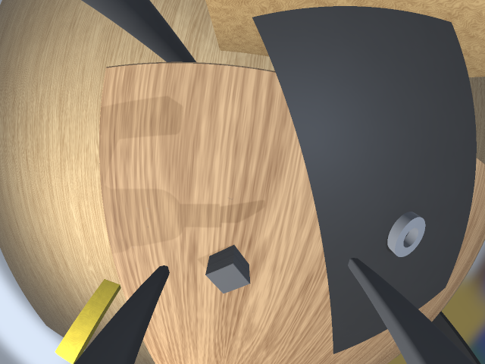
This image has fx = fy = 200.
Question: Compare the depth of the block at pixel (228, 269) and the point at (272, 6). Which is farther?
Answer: the point at (272, 6)

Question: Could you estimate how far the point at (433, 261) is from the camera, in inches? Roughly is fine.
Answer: approx. 10 in

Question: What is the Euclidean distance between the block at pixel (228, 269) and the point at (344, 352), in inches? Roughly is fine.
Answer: approx. 19 in

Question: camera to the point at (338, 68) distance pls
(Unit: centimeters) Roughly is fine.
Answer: approx. 16 cm

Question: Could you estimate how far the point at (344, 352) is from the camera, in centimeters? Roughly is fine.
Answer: approx. 32 cm

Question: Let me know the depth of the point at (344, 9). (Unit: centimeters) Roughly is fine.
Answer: approx. 14 cm

